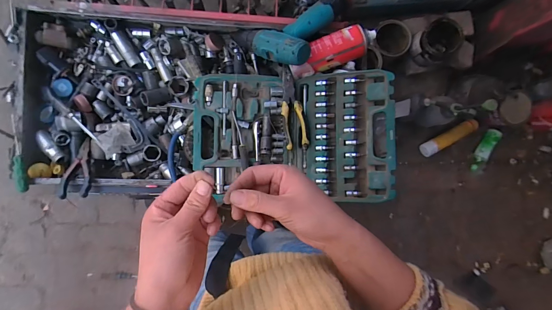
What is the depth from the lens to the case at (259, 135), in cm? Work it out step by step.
Opposite edges: (192, 135), (395, 135)
Physical span parallel to the image plane ≈ 39.1 cm
Apparent span = 395 - 192 = 203 px
Focal length ≈ 310 px
Depth = focal length * physical span / apparent span = 310 * 39.1 / 203 = 59.7 cm
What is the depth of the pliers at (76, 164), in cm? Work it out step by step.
Opposite edges: (86, 138), (86, 196)
Physical span parallel to the image plane ≈ 11.5 cm
Apparent span = 196 - 138 = 58 px
Depth = focal length * physical span / apparent span = 310 * 11.5 / 58 = 61.5 cm
